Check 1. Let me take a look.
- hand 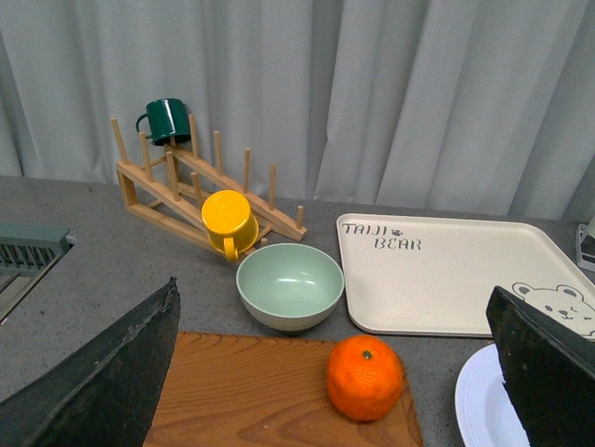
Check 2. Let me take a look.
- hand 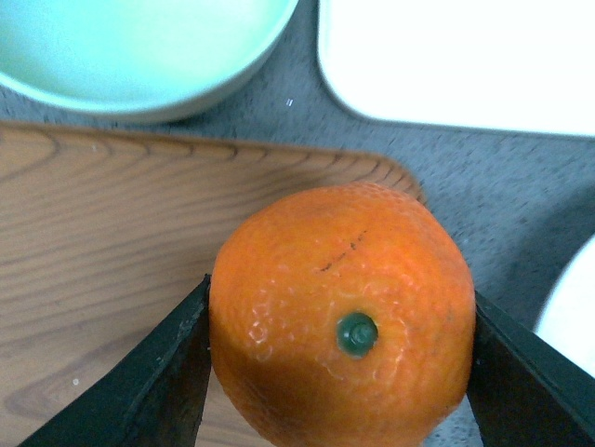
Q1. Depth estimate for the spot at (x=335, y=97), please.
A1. The camera is 18.0 centimeters from the spot at (x=335, y=97).

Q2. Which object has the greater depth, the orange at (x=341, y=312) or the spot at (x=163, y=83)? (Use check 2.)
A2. The spot at (x=163, y=83) is further.

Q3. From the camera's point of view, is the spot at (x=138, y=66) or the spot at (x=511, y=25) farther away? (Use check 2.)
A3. The spot at (x=511, y=25) is farther.

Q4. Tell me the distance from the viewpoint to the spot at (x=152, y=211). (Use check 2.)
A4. I'd estimate 16.2 centimeters.

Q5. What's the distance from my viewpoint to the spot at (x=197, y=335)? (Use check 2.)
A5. About 8.6 centimeters from the camera.

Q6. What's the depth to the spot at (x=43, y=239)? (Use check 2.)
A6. About 15.7 centimeters from the camera.

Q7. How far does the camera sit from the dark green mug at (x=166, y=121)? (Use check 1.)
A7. Looks like 65.1 centimeters.

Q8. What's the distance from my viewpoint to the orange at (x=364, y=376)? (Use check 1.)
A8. 33.2 centimeters.

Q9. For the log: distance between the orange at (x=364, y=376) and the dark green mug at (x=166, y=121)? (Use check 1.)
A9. Roughly 53.9 centimeters in a straight line.

